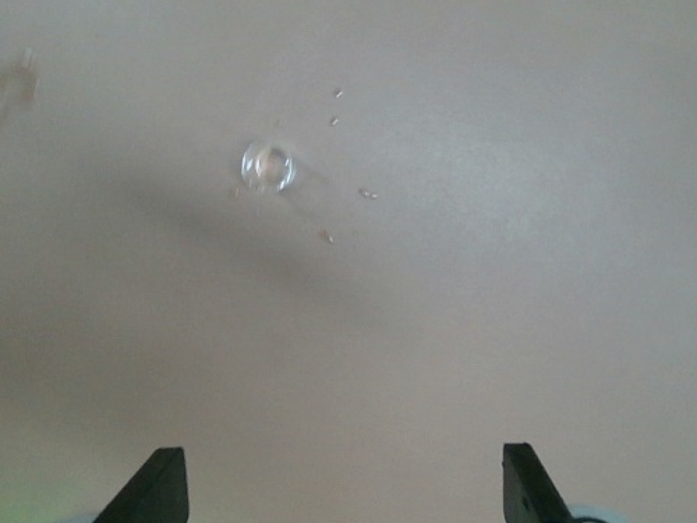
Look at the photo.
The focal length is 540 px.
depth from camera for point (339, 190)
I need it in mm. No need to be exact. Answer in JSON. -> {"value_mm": 613}
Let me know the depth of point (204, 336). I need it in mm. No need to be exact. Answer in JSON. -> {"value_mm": 646}
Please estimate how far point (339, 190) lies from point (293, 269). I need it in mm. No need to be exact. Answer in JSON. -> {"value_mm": 106}
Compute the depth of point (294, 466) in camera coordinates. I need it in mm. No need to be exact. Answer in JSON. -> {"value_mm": 667}
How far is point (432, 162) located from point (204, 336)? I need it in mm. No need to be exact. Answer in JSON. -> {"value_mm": 334}
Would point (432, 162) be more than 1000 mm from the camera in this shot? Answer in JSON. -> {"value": false}
